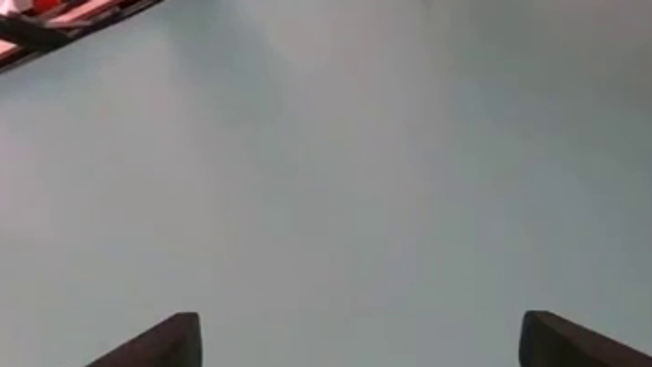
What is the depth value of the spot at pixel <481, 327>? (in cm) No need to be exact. 23
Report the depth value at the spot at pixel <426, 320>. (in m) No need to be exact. 0.24
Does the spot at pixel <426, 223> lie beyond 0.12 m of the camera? yep
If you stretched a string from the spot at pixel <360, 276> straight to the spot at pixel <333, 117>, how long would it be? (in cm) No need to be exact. 13
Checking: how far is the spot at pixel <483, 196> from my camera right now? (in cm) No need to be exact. 28
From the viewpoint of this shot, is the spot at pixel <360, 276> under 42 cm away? yep
